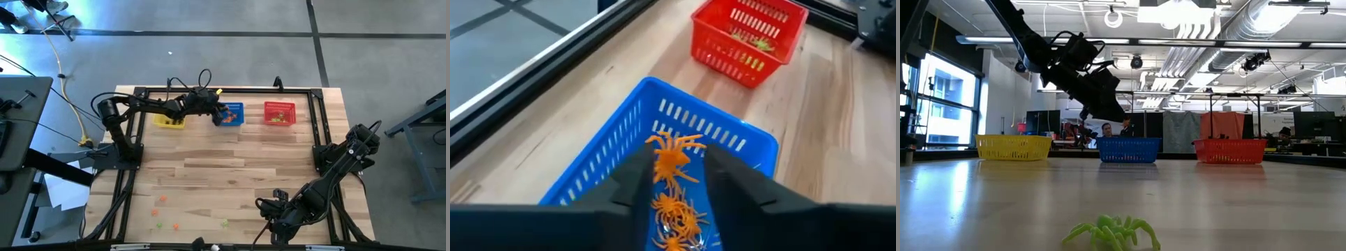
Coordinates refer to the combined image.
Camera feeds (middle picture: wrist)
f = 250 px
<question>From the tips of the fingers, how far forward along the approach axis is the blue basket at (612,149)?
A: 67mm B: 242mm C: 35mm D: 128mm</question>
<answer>A</answer>
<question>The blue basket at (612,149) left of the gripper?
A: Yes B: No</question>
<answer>A</answer>
